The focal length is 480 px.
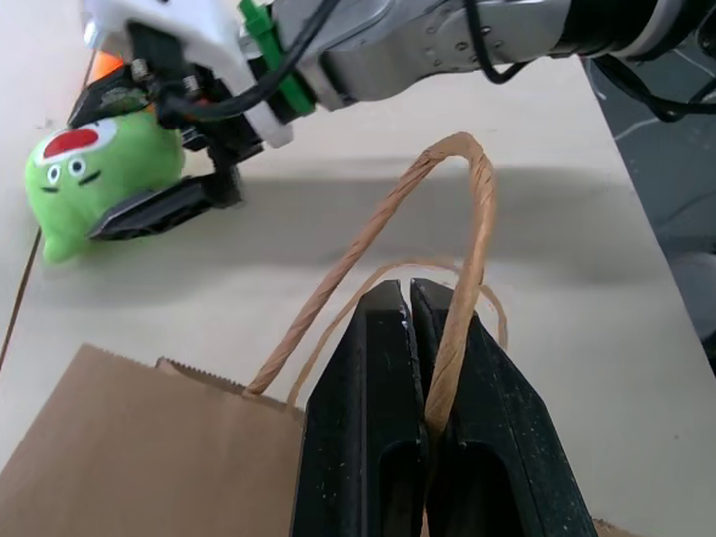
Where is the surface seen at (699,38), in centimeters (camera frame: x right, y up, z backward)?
(16.5, 11.1, -23.0)

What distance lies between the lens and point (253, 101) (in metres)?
0.210

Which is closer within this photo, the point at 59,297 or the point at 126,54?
the point at 126,54

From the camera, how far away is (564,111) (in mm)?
358

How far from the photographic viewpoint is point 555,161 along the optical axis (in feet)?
1.089

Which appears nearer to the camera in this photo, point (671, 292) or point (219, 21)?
point (219, 21)

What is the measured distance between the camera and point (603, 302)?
0.278m

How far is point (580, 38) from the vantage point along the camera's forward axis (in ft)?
0.746

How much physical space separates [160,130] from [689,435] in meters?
0.321

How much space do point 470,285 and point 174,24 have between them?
18.4 centimetres

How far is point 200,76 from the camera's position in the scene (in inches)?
8.60

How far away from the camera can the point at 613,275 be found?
28.8cm

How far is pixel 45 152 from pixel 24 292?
0.258 feet

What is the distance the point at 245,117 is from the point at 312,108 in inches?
1.34

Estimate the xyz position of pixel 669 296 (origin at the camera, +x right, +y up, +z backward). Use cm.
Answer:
(18.3, -1.7, -28.2)

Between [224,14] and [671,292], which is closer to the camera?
[224,14]

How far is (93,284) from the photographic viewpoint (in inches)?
10.68

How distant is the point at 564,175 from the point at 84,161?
29.2cm

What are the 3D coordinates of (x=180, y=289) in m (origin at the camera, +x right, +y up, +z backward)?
(-0.099, -0.012, -0.271)

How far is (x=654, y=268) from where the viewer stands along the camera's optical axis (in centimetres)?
29.2

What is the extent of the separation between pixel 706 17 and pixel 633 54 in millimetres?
31
